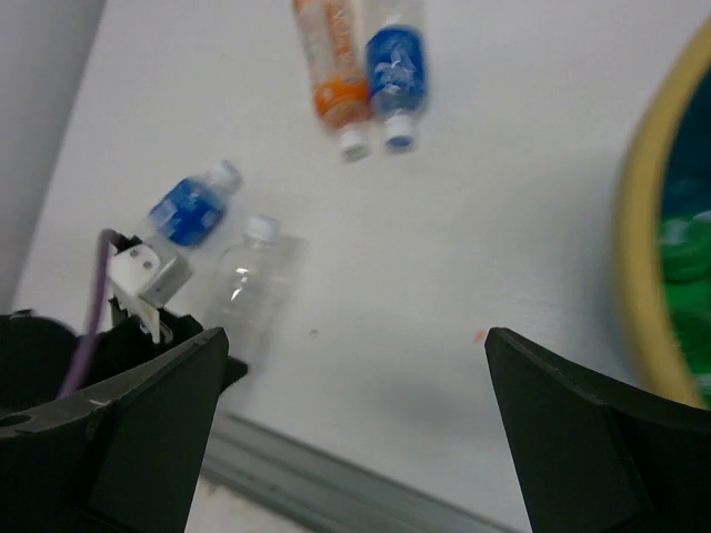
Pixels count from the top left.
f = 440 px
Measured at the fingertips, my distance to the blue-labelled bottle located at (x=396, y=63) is 39.4 centimeters.
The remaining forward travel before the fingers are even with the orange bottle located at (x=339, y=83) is 39.4 centimeters.
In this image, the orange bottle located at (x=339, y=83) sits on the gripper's left.
